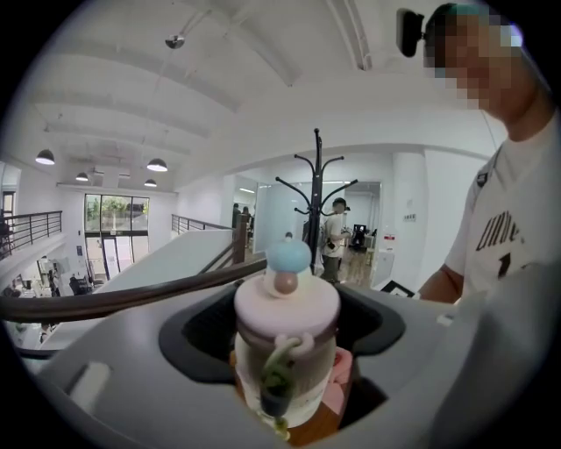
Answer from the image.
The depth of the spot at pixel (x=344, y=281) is 9 feet.
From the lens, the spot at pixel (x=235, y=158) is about 8 feet away.
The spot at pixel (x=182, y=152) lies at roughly 12 feet from the camera.
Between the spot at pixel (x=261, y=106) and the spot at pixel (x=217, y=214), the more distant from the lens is the spot at pixel (x=217, y=214).
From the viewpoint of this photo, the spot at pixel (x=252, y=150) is 7 feet away.
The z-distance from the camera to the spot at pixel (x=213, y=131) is 10 feet.
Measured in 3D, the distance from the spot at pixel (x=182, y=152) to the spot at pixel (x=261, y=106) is 11 feet.
